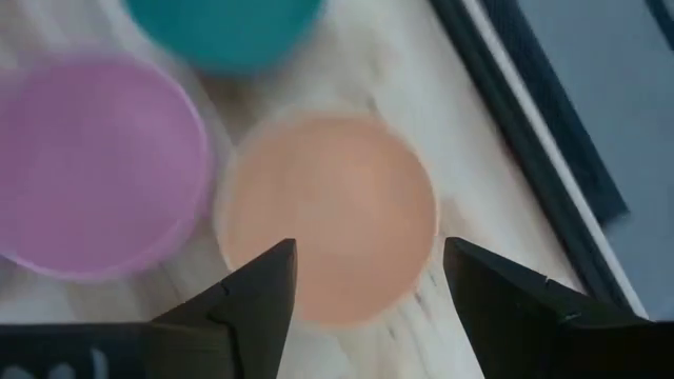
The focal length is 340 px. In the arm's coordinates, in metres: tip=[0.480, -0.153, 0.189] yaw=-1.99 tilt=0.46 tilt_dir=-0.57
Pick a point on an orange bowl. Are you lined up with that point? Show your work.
Orange bowl: pixel (328, 215)
Where the gripper would land: (333, 233)
Offset right in the picture ~ -0.005 m
Offset up in the picture ~ 0.016 m
Picture right, in the arm's axes = (cos(yaw), sin(yaw)) = (cos(-1.99), sin(-1.99)) = (-0.407, -0.913)
Picture up, in the arm's axes = (-sin(yaw), cos(yaw)) = (0.913, -0.407)
Move = offset right * picture right + offset up * picture up = -0.005 * (-0.407, -0.913) + 0.016 * (0.913, -0.407) = (0.017, -0.002) m
Target = tip + move = (0.480, -0.153) + (0.017, -0.002) = (0.497, -0.155) m
Distance to move = sqrt(0.017**2 + (-0.002)**2) = 0.017 m
Lined up (within 0.02 m)? 0.017 < 0.02, so yes
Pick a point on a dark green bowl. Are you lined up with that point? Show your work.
Dark green bowl: pixel (228, 25)
Where the gripper would land: (333, 233)
Offset right in the picture ~ -0.097 m
Offset up in the picture ~ 0.186 m
Picture right, in the arm's axes = (cos(yaw), sin(yaw)) = (cos(-1.99), sin(-1.99)) = (-0.407, -0.913)
Picture up, in the arm's axes = (-sin(yaw), cos(yaw)) = (0.913, -0.407)
Move = offset right * picture right + offset up * picture up = -0.097 * (-0.407, -0.913) + 0.186 * (0.913, -0.407) = (0.209, 0.013) m
Target = tip + move = (0.480, -0.153) + (0.209, 0.013) = (0.689, -0.140) m
Distance to move = sqrt(0.209**2 + 0.013**2) = 0.209 m
Lined up (within 0.02 m)? 0.209 >= 0.02, so no
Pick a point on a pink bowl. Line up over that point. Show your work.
Pink bowl: pixel (95, 163)
Where the gripper would land: (333, 233)
Offset right in the picture ~ -0.198 m
Offset up in the picture ~ 0.056 m
Picture right, in the arm's axes = (cos(yaw), sin(yaw)) = (cos(-1.99), sin(-1.99)) = (-0.407, -0.913)
Picture up, in the arm's axes = (-sin(yaw), cos(yaw)) = (0.913, -0.407)
Move = offset right * picture right + offset up * picture up = -0.198 * (-0.407, -0.913) + 0.056 * (0.913, -0.407) = (0.132, 0.158) m
Target = tip + move = (0.480, -0.153) + (0.132, 0.158) = (0.612, 0.005) m
Distance to move = sqrt(0.132**2 + 0.158**2) = 0.206 m
Lined up already (within 0.02 m)? 0.206 >= 0.02, so no
